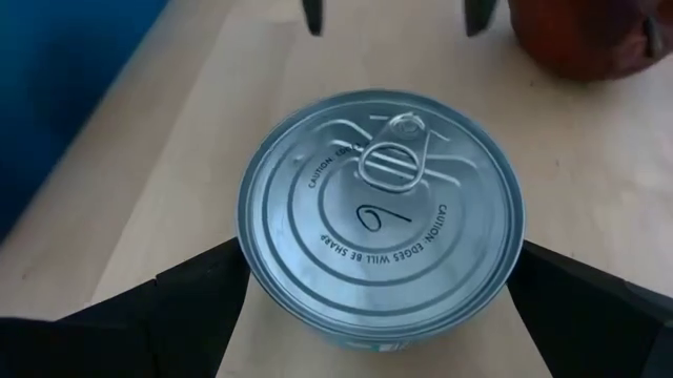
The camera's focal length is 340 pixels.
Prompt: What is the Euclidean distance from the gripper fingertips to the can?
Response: 0.024m

